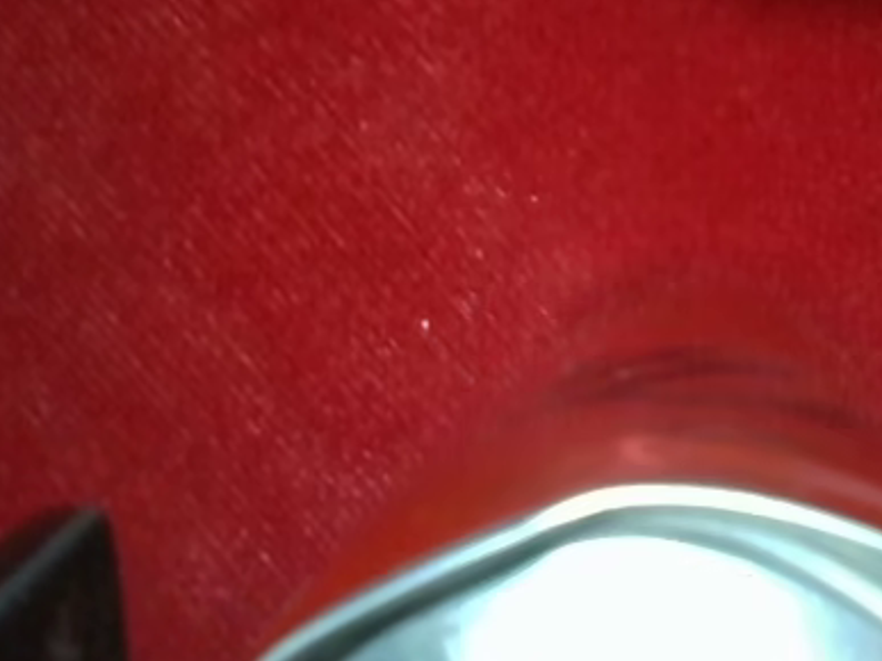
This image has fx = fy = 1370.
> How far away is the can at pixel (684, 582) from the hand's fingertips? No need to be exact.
5 centimeters
